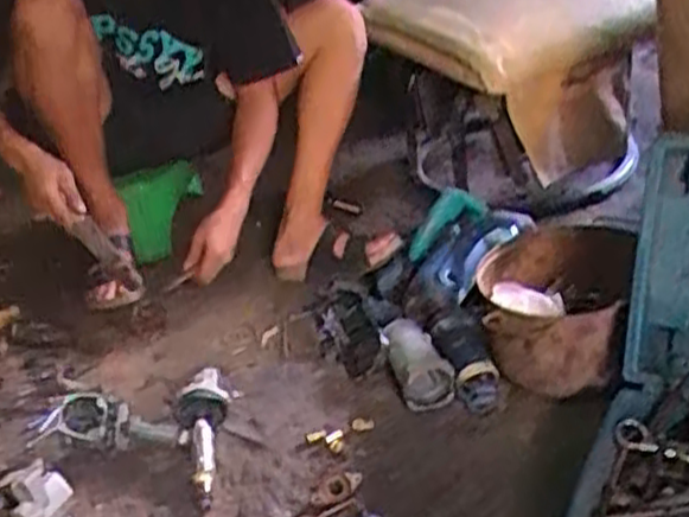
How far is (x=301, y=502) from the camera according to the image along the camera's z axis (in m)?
1.026

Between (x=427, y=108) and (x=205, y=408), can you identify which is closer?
(x=205, y=408)

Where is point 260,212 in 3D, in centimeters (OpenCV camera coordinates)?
(-13.5, -7.3, 144.8)

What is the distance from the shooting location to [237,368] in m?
1.293

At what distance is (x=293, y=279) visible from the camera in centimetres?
132.3

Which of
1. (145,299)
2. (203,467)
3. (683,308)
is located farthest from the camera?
(145,299)

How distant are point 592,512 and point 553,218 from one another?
401 millimetres

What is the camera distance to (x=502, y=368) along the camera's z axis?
42.61 inches

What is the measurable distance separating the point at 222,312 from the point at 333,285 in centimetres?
16.4

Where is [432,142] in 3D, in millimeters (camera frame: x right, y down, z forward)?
(134, -177, 1390)

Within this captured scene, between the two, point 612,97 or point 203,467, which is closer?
point 203,467

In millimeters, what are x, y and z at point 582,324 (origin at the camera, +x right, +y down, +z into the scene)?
(265, 73, 1021)

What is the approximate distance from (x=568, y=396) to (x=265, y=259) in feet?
1.780

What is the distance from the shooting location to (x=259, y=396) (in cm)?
116.5

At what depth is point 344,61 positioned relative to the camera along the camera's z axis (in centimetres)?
125.0

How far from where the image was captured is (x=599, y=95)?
4.578ft

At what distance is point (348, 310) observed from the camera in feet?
4.140

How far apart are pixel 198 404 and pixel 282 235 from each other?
0.436 metres

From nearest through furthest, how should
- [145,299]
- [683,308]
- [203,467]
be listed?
[683,308] → [203,467] → [145,299]

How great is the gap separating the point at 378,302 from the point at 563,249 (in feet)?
0.829

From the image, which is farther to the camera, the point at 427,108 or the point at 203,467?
the point at 427,108

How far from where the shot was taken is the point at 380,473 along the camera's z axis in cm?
102.6

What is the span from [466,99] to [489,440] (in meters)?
0.536
